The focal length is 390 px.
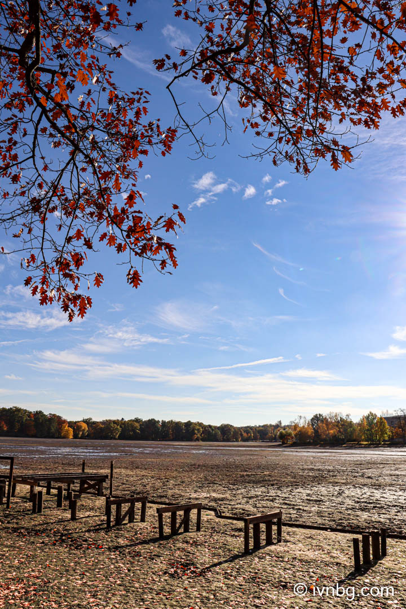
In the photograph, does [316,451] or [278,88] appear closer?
[278,88]

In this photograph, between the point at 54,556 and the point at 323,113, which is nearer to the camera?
the point at 323,113

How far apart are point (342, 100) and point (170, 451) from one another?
217ft

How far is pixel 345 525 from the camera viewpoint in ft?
42.8

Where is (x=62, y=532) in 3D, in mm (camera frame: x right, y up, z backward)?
(-3821, -6180, -10727)

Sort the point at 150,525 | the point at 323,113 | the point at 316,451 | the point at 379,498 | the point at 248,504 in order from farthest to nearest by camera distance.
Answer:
the point at 316,451 > the point at 379,498 > the point at 248,504 > the point at 150,525 > the point at 323,113

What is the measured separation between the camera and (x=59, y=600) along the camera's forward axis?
259 inches

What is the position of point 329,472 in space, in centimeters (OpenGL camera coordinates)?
(1035, -1371, -3228)

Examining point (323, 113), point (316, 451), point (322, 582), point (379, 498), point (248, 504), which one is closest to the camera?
point (323, 113)

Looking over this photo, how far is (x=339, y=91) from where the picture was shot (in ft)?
19.9

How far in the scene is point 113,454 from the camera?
52812mm

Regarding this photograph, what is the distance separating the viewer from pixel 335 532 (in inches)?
426

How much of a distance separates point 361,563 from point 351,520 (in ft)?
19.3

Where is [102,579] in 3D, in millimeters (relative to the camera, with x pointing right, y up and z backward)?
(-1905, -5212, -7473)

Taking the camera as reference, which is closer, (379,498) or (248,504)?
(248,504)

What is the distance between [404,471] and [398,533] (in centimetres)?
2490

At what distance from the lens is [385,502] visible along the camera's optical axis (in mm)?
18438

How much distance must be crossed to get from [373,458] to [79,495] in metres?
46.6

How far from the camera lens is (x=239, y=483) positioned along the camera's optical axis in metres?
23.5

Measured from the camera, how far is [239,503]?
16.5m

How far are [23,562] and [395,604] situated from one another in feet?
23.6

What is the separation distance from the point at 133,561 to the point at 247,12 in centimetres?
1033

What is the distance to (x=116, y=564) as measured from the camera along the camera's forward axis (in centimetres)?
830
